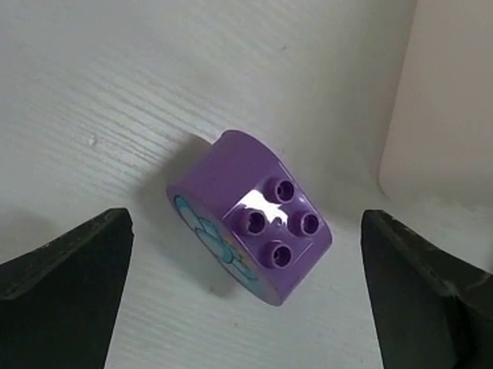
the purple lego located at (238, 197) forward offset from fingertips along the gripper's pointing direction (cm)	2.0
